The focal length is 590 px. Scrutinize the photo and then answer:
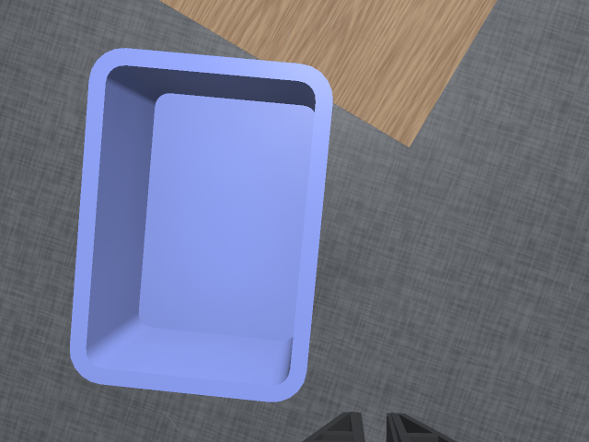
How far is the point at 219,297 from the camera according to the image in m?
0.343

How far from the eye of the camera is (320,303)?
34.4 centimetres

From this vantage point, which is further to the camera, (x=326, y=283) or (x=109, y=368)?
(x=326, y=283)

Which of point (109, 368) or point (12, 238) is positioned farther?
point (12, 238)

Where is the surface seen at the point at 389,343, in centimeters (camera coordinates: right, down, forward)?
(5.6, 7.2, 34.4)

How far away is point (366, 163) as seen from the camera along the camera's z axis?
33.8cm

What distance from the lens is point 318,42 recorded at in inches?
13.18

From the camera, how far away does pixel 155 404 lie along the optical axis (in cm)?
35.2

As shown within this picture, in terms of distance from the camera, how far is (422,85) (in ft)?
1.094

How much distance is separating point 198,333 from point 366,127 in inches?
6.07

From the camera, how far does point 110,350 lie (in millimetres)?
291

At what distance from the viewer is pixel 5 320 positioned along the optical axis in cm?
35.3

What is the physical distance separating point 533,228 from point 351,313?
0.380ft

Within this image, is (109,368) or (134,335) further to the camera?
(134,335)

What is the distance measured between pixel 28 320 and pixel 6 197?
0.244ft

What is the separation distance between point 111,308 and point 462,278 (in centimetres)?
19.5

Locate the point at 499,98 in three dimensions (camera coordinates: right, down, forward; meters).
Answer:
(0.117, -0.069, 0.333)

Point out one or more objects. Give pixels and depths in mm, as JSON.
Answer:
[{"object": "bin", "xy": [200, 223], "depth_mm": 341}]
